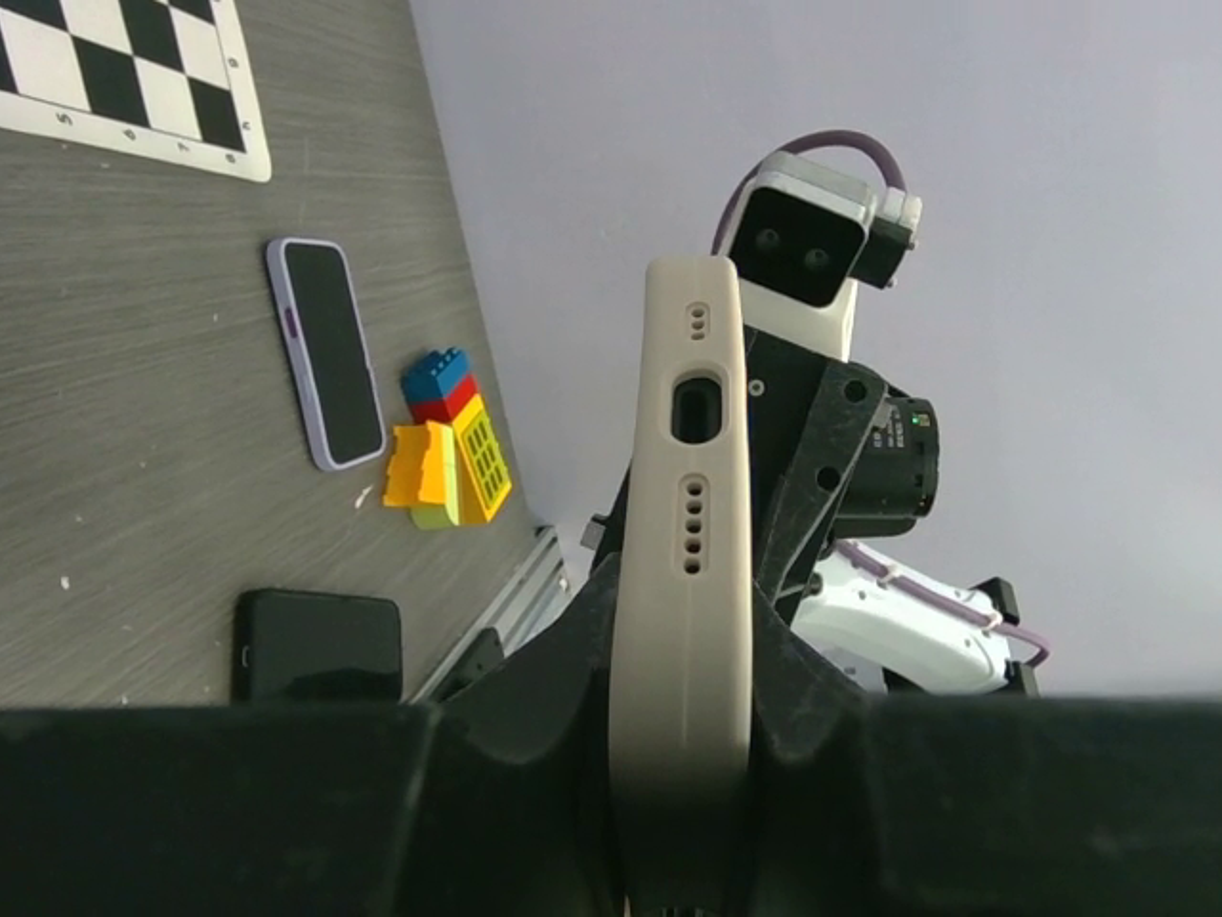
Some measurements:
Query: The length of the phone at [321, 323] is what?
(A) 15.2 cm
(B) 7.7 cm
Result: (A) 15.2 cm
